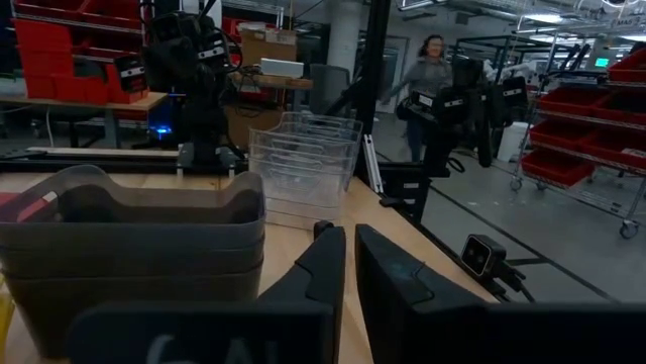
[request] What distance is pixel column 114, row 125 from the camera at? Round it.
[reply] 237cm.
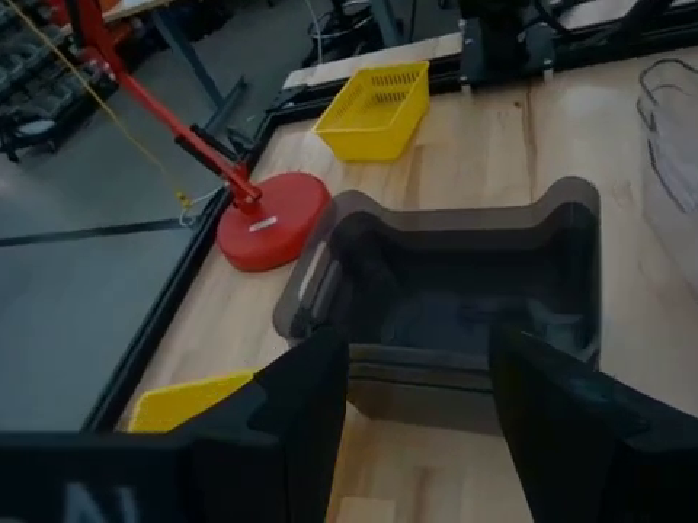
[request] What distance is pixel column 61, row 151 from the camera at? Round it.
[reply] 387cm.
